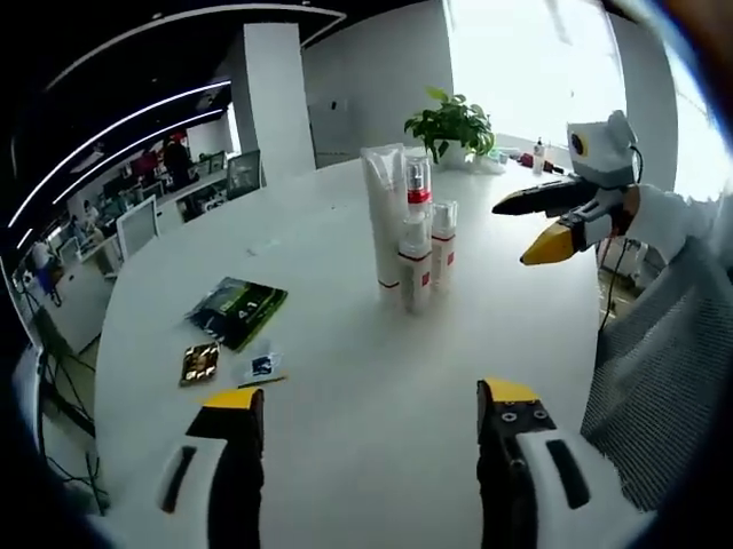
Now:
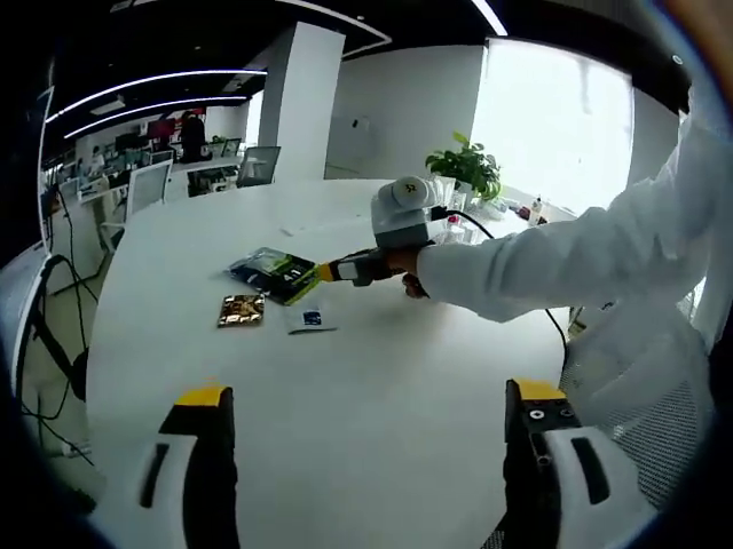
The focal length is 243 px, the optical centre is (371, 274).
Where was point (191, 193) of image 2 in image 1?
[186, 219]
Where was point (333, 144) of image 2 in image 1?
[318, 132]
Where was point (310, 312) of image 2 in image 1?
[260, 359]
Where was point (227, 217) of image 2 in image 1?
[198, 248]
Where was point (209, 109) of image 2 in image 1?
[189, 130]
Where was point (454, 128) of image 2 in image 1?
[428, 86]
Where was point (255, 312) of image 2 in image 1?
[210, 365]
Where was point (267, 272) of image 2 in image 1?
[223, 312]
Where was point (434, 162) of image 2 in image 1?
[415, 126]
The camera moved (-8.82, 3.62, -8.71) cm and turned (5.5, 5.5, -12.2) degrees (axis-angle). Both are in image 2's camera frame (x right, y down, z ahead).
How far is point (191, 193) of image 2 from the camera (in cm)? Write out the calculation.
Match in image 1: (186, 219)
Lens distortion: too large to triangulate
Depth by eye ≈ 207.7 cm
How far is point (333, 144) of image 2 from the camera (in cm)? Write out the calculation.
Match in image 1: (318, 132)
Lens distortion: too large to triangulate
Depth by eye ≈ 336.4 cm
